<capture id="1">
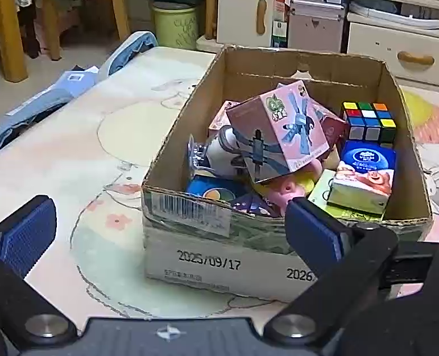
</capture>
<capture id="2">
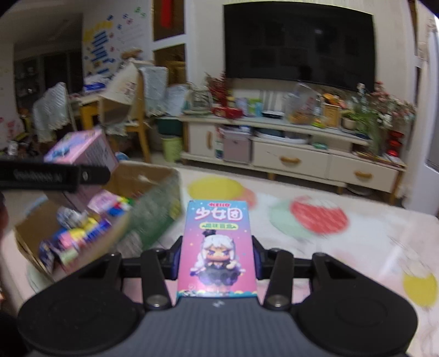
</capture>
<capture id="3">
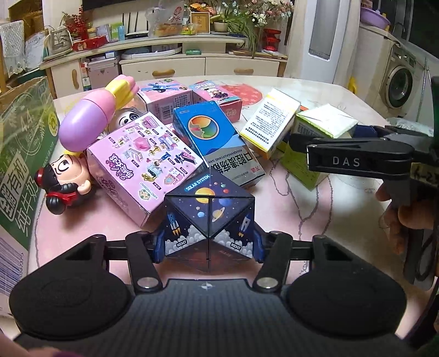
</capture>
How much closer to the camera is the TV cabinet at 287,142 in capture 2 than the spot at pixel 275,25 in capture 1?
0.26 m
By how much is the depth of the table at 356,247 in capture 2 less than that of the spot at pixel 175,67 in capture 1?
0.42 m
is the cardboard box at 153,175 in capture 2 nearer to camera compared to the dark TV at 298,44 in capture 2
yep
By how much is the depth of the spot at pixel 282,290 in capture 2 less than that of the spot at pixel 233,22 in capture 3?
1.03 m
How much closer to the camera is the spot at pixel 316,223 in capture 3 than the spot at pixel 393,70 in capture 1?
1.22 m
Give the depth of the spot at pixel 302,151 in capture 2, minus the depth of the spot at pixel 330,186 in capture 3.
0.98 m
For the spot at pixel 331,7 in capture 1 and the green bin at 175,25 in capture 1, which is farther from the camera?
the green bin at 175,25 in capture 1
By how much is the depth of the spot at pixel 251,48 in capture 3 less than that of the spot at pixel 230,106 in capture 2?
0.30 m
